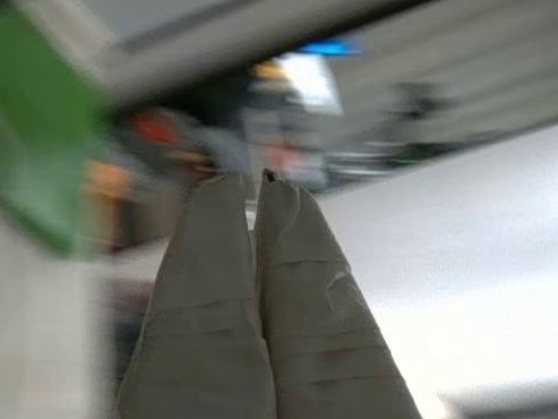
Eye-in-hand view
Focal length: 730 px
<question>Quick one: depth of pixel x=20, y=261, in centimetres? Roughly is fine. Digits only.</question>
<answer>78</answer>
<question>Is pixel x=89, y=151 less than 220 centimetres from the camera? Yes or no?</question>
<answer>yes</answer>
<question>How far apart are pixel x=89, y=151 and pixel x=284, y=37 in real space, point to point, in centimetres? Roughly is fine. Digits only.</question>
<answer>41</answer>
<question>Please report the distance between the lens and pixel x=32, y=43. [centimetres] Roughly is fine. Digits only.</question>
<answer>90</answer>
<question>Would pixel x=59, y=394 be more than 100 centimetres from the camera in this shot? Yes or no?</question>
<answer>no</answer>
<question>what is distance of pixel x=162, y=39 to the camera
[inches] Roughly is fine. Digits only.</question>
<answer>43</answer>
